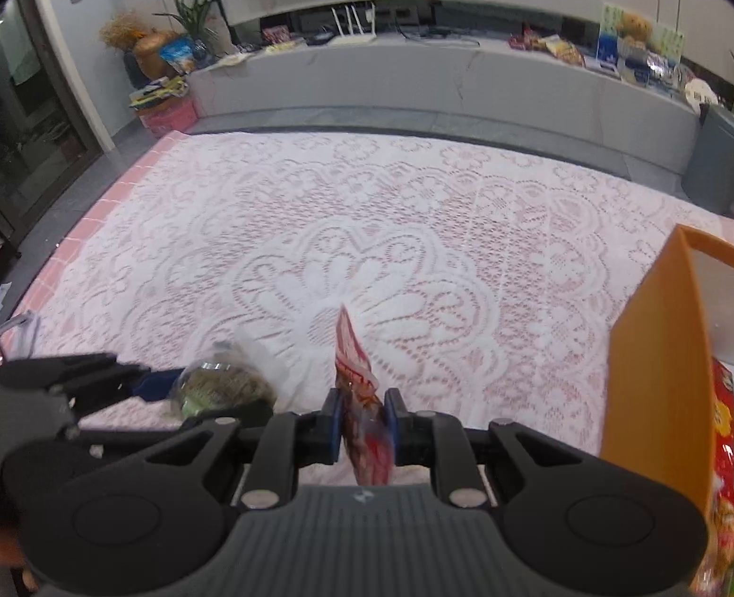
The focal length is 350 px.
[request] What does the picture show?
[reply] A black gripper holds a red and white packet above a table with a lace-patterned cloth, with an orange-yellow box to the right and a cluttered ledge behind.
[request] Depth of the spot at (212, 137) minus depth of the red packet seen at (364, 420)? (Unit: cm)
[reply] About 40.5 centimeters further away.
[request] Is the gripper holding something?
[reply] Yes, a red and white packet is held between its jaws.
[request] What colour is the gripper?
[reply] Mostly black
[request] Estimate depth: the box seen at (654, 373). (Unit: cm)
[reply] About 14.1 centimeters from the camera.
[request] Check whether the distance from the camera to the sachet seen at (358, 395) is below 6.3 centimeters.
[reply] No
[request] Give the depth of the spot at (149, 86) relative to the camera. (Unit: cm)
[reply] Estimated at 147.4 centimeters.
